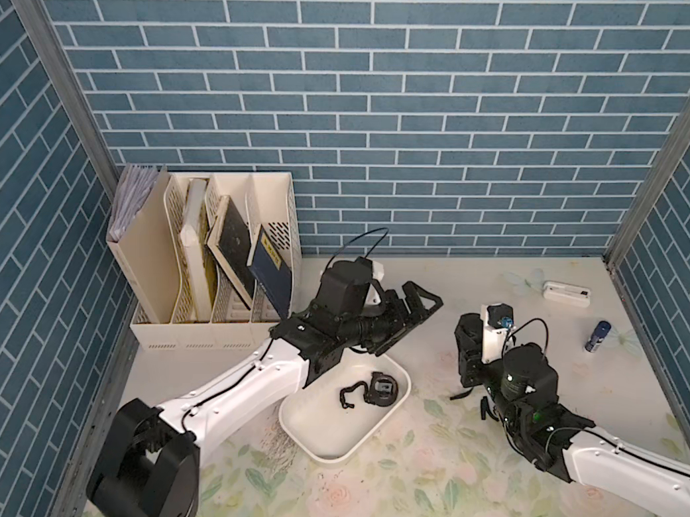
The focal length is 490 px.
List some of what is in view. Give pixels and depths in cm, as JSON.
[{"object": "round black tape measure", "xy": [382, 389], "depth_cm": 95.7}, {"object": "white rectangular box", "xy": [580, 295], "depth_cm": 113.9}, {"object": "black cover book", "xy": [229, 242], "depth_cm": 101.3}, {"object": "small blue bottle", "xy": [603, 328], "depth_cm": 99.2}, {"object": "beige file folder", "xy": [140, 234], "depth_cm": 87.8}, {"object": "blue cover book", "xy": [273, 276], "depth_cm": 105.1}]
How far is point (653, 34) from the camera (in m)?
0.86
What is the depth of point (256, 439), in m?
0.93
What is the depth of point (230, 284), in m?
1.06
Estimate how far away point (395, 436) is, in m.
0.94
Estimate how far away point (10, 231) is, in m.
0.78
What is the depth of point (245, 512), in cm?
84.7
